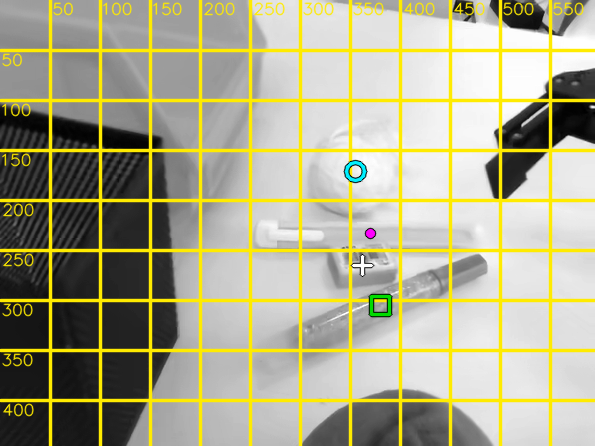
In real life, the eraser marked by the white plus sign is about 3.5 cm long.
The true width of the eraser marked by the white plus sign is 2.4 cm.
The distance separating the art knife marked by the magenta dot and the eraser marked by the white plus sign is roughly 2.7 cm.
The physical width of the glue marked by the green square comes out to 1.4 cm.
